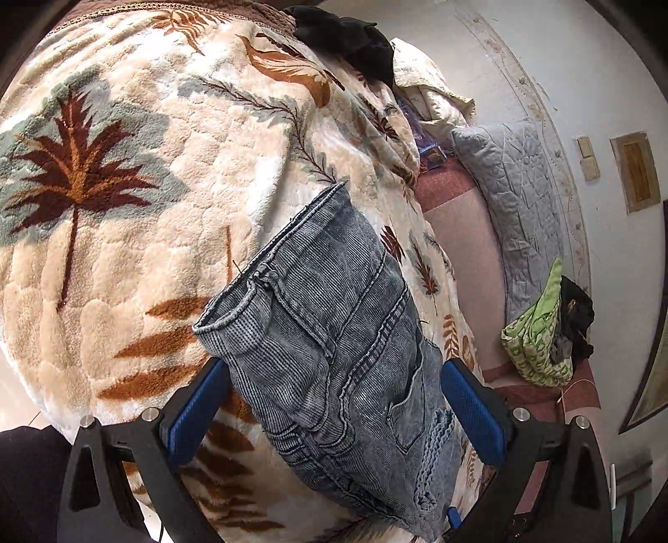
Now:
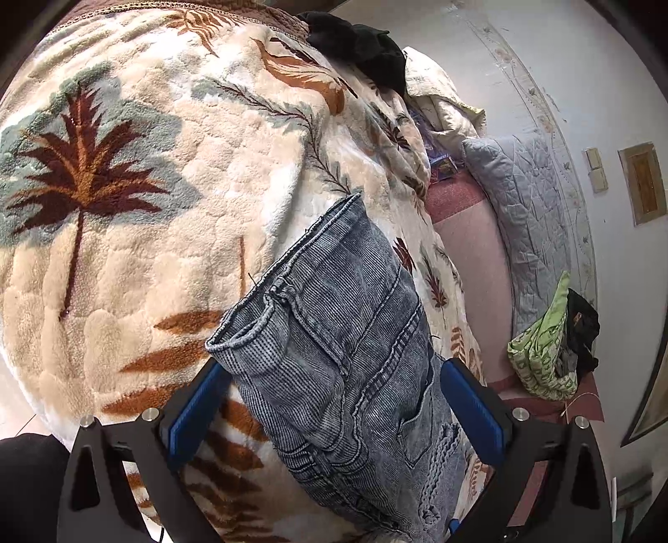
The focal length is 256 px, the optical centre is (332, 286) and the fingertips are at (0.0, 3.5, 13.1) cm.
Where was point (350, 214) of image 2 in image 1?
[333, 202]
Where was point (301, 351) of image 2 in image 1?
[285, 333]
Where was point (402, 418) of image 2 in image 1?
[391, 401]
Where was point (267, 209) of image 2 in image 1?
[252, 199]
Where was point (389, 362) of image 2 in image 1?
[375, 346]
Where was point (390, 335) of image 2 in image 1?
[376, 319]
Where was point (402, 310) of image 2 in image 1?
[388, 295]
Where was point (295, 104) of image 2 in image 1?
[280, 98]
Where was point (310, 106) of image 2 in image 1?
[295, 99]
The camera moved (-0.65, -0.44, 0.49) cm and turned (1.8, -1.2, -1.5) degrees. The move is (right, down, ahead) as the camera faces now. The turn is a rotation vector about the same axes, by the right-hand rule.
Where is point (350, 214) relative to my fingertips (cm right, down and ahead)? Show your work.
In image 1: (333, 202)
Lens distortion: small
Without the rotation = (333, 202) rotated by (-1.8, 1.2, 1.5) degrees = (340, 211)
Parallax in x = 340 - 350 = -10 px
Pixels from centre = 340 - 332 = 8 px
Depth = (focal length * move right - pixels from centre * move ahead) / parallax = (256 * (-0.65) - 8 * 0.49) / (-10) = (-166.4 - 3.92) / (-10) = -170.32 / (-10) = 17.0 cm
Right of the camera ≈ 1.2 cm
Down from the camera ≈ -5.0 cm
From the fingertips = (right, down, depth) - fingertips = (1.2, -5.0, 17.0) - (0.0, 3.5, 13.1) = (1.2, -8.5, 3.9) cm
Would the fingertips close on that exact spot? no
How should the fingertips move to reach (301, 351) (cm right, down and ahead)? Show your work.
In image 1: (285, 333)
Lens distortion: too large to triangulate
Depth by eye ≈ 11.1 cm
Right of the camera = (x - centre x) * depth / focal length = (301 - 332) * 11.1 / 256 = -1.3 cm
Down from the camera = (y - centre y) * depth / focal length = (351 - 286) * 11.1 / 256 = 2.8 cm
From the fingertips = (right, down, depth) - fingertips = (-1.3, 2.8, 11.1) - (0.0, 3.5, 13.1) = (-1.3, -0.7, -2.0) cm
Would the fingertips close on that exact spot? maybe
